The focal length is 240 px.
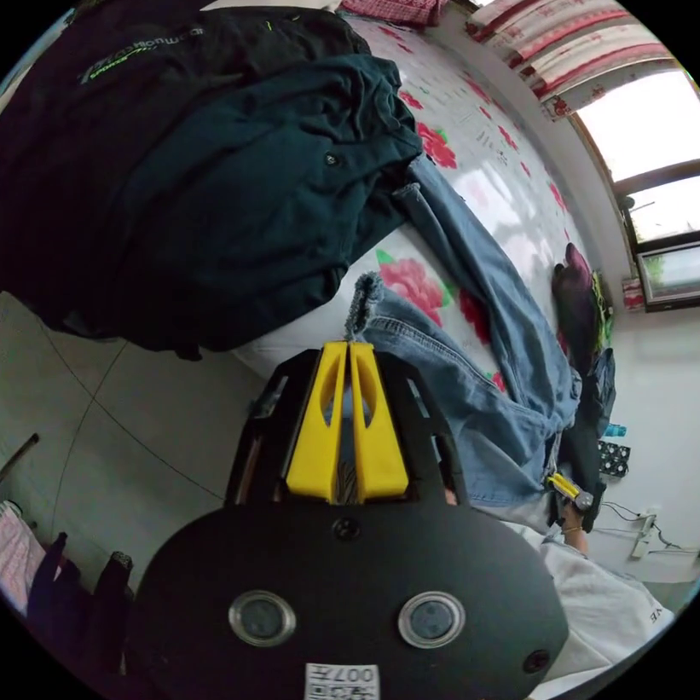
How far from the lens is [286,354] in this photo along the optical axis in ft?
0.825

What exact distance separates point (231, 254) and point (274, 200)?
6.7 cm

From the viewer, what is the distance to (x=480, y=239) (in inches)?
14.55

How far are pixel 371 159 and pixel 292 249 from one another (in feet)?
0.661

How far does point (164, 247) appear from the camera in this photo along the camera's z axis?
0.157m

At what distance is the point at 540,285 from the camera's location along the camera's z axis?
57.0 cm

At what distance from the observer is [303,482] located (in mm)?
62

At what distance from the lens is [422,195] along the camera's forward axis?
0.309m

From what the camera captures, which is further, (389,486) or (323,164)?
(323,164)

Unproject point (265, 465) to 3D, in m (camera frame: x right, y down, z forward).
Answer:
(-0.025, 0.035, 0.065)

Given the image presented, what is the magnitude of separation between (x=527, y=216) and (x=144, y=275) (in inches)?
37.91

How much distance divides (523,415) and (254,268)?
1.739 feet

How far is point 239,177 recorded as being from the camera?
16.6 cm

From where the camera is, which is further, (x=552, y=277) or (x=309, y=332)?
(x=552, y=277)

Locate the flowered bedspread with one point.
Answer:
(486,140)

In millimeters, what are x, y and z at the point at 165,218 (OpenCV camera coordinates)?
(-156, -109, 148)

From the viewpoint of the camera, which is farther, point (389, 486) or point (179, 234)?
point (179, 234)

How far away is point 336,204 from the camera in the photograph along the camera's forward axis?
0.840 ft
